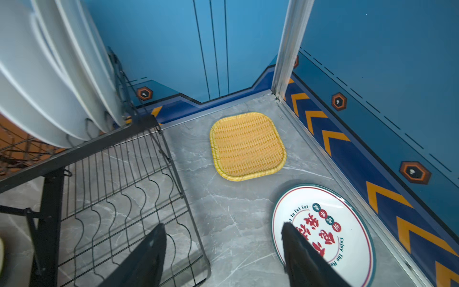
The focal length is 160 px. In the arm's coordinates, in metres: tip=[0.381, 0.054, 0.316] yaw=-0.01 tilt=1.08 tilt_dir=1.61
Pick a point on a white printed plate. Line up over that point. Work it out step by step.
White printed plate: pixel (330, 231)
Going straight down, the gripper lands at: (236, 253)
Offset right in the picture ≈ 0.208 m
Offset up in the picture ≈ 0.039 m
Picture right, in the arm's axes = (cos(yaw), sin(yaw)) = (cos(-0.01), sin(-0.01)) = (1.000, -0.010)
Picture up, in the arm's axes = (-sin(yaw), cos(yaw)) = (0.010, 1.000)
Move = offset right × picture right + offset up × picture up = 0.208 × (1.000, -0.010) + 0.039 × (0.010, 1.000) = (0.208, 0.037) m
Goal = tip + move = (0.381, 0.054) + (0.208, 0.037) = (0.589, 0.091) m
Distance to move = √(0.208² + 0.037²) = 0.211 m
Lined up already (within 0.02 m)? 0.211 ≥ 0.02, so no
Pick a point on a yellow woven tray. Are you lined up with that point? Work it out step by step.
Yellow woven tray: pixel (248, 146)
Going straight down, the gripper lands at: (236, 253)
Offset right in the picture ≈ 0.042 m
Offset up in the picture ≈ 0.247 m
Picture right, in the arm's axes = (cos(yaw), sin(yaw)) = (cos(-0.01), sin(-0.01)) = (1.000, -0.010)
Picture up, in the arm's axes = (-sin(yaw), cos(yaw)) = (0.010, 1.000)
Move = offset right × picture right + offset up × picture up = 0.042 × (1.000, -0.010) + 0.247 × (0.010, 1.000) = (0.044, 0.247) m
Goal = tip + move = (0.381, 0.054) + (0.044, 0.247) = (0.425, 0.301) m
Distance to move = √(0.044² + 0.247²) = 0.251 m
Lined up (within 0.02 m)? 0.251 ≥ 0.02, so no
